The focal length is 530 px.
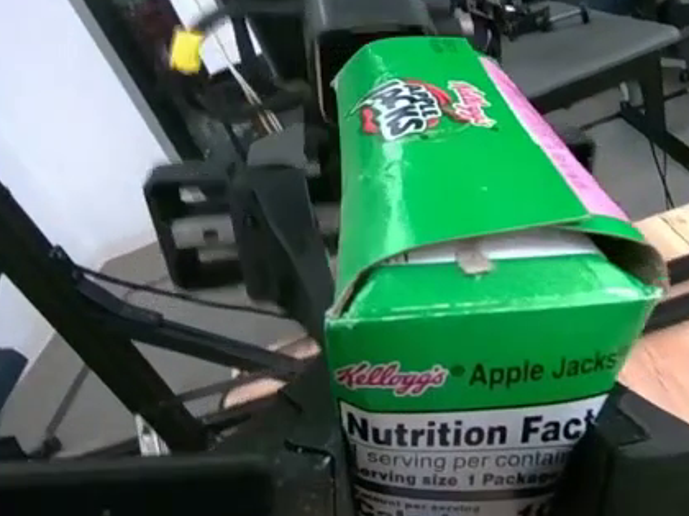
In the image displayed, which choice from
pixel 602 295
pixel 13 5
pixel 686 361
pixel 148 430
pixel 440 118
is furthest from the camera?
pixel 13 5

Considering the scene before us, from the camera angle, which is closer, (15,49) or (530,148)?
(530,148)

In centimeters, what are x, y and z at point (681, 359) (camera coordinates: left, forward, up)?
(-31.8, 47.5, -9.6)

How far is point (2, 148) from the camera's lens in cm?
309.3

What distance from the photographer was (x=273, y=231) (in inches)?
7.33

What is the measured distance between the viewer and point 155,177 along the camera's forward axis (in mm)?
218

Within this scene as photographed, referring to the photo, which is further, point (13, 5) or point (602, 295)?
point (13, 5)

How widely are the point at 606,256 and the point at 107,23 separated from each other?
3429mm

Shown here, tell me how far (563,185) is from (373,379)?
0.119ft

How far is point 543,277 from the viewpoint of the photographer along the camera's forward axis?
0.062m

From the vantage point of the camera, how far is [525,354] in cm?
6.2

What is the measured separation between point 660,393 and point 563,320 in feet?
1.607

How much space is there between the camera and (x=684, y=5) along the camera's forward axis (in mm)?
2566

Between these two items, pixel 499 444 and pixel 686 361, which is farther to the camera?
pixel 686 361

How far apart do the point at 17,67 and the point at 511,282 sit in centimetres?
352.0

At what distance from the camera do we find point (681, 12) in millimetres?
2580

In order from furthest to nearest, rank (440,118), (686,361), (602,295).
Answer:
(686,361), (440,118), (602,295)

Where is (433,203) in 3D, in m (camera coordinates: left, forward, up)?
(-0.012, 0.069, 0.007)

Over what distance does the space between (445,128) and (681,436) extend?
54 mm

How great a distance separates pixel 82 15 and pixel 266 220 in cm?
329.8

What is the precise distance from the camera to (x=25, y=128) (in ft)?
10.119

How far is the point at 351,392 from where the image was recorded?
0.222 feet

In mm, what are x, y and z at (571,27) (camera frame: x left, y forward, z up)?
(-427, 968, 435)
